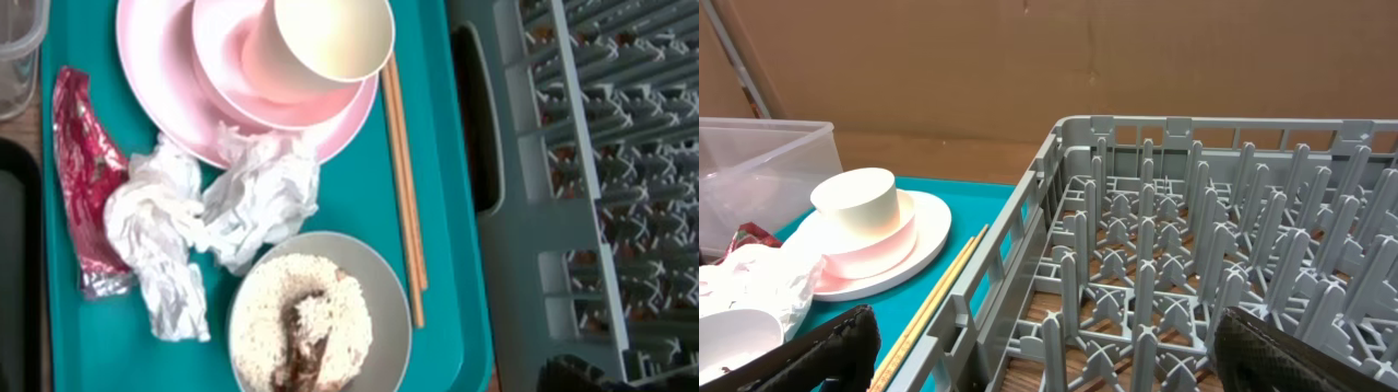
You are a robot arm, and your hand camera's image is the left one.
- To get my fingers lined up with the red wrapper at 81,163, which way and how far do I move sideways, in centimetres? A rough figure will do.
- I'd say 11 centimetres left.
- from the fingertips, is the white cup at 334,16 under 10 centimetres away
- No
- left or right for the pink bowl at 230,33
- The pink bowl at 230,33? left.
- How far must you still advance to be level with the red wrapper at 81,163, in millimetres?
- That'd be 215 millimetres.
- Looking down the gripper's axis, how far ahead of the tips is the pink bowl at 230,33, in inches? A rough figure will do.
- About 12 inches.
